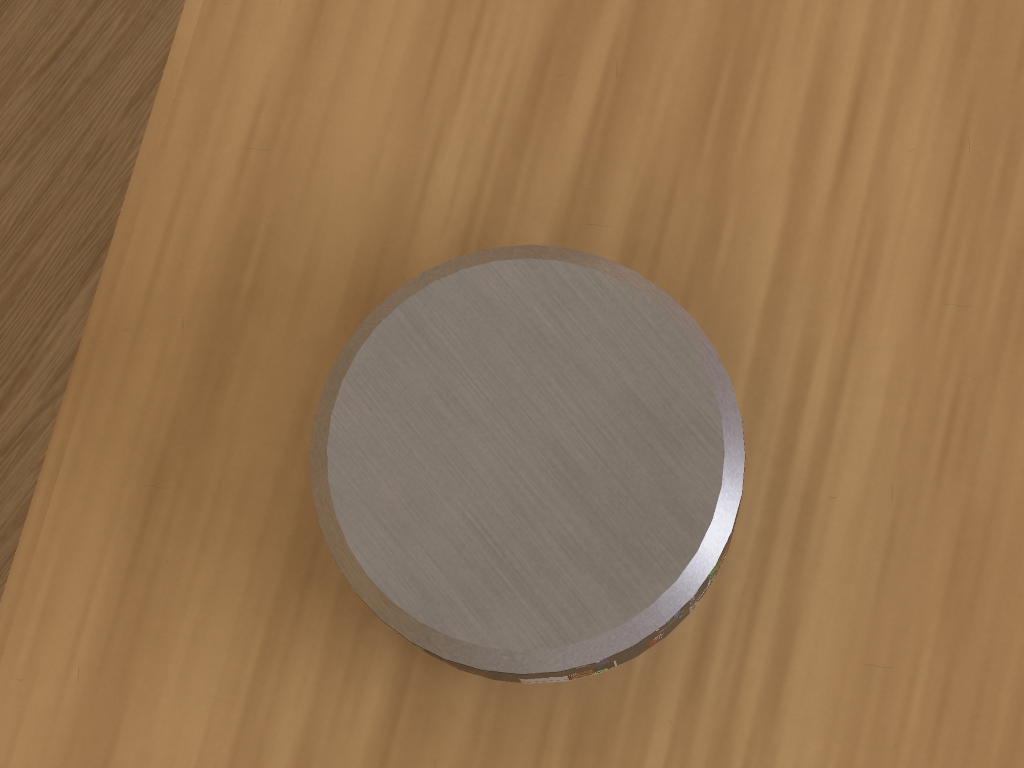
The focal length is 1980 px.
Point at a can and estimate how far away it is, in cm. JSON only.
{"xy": [529, 463], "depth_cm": 38.1}
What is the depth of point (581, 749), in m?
0.403
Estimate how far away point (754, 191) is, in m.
0.425
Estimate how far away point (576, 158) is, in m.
0.430
